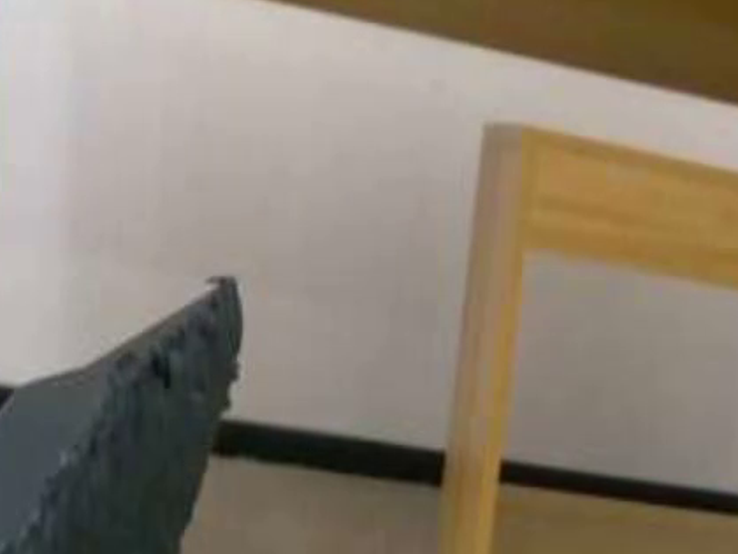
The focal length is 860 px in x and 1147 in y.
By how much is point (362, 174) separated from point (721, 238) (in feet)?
2.343

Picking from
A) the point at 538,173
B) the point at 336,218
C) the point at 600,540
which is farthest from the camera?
the point at 336,218

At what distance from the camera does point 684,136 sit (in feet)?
4.584

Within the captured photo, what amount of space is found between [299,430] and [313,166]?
1.069 ft

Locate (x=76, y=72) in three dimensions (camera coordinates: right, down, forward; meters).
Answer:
(-0.444, -0.237, 1.419)

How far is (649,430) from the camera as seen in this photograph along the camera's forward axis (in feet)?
4.627

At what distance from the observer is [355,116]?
1.413 metres

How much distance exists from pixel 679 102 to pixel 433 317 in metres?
0.507

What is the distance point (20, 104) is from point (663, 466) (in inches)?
44.73

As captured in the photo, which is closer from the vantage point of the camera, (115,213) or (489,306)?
(489,306)

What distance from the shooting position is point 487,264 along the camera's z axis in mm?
954

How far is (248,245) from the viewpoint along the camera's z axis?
142.7 centimetres

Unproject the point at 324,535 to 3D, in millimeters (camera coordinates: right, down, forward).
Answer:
(-59, 275, 1215)

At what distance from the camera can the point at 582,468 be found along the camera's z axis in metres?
1.419

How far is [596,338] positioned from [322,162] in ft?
1.672

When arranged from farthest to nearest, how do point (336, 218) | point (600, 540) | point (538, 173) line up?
point (336, 218), point (600, 540), point (538, 173)

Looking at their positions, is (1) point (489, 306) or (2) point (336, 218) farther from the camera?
(2) point (336, 218)

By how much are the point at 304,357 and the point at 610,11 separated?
65.7cm

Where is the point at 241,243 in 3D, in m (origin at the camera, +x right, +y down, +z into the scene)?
(-0.199, -0.040, 1.428)

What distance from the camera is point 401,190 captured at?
1.417m

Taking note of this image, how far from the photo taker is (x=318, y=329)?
143.0cm

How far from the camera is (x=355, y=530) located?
4.059ft
